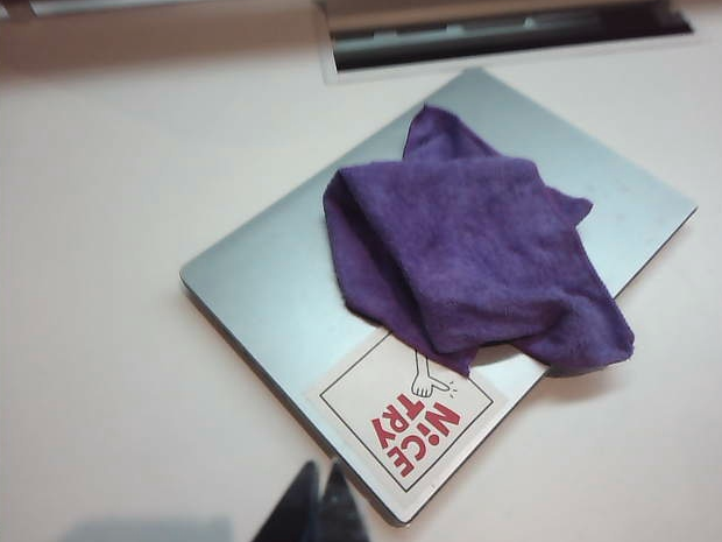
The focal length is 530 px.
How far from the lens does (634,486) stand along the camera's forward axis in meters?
0.314

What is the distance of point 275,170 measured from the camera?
1.485 feet

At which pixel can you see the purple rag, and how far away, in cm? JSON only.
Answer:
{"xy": [475, 258], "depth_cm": 35.2}

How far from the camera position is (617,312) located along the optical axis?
1.114ft

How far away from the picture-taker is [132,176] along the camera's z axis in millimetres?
452

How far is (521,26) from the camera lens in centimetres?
55.3

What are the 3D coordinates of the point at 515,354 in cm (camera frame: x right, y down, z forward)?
(10.0, 5.4, 33.9)

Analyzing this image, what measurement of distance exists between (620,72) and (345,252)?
13.72 inches

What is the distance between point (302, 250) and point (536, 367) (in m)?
0.179

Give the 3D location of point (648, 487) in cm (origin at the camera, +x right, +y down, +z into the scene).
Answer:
(17.1, 12.9, 31.3)

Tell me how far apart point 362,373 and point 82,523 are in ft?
0.602

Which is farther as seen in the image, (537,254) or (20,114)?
(20,114)

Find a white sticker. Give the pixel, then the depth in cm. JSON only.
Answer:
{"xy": [410, 420], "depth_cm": 31.8}

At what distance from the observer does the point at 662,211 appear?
0.396 metres

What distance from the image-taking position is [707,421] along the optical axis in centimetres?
33.2

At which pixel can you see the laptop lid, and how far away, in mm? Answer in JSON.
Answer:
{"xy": [266, 275], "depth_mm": 372}

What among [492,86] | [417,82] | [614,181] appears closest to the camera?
[614,181]

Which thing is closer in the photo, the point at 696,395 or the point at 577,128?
the point at 696,395

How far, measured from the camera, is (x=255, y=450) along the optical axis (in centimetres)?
33.1

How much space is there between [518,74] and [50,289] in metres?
0.448
